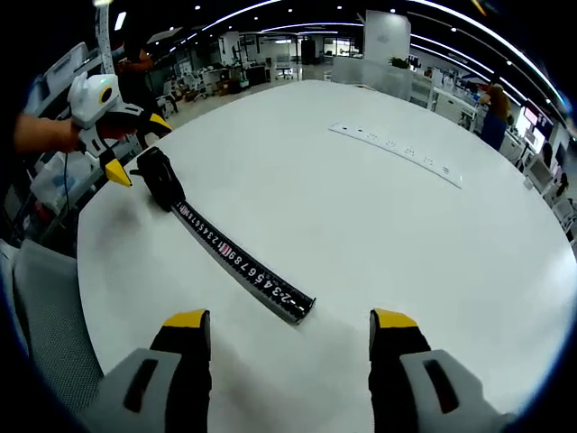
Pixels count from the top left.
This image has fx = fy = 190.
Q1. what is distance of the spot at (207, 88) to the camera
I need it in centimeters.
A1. 369.5 cm.

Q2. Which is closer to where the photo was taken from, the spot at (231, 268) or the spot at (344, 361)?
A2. The spot at (344, 361).

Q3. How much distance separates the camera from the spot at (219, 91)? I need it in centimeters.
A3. 358.3 cm.

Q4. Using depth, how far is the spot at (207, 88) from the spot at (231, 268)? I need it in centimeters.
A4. 540.7 cm.

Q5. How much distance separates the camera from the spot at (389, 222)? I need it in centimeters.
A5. 21.4 cm.

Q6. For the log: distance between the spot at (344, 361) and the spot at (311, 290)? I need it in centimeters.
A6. 7.5 cm.

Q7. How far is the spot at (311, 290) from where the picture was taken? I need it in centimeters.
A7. 17.1 cm.

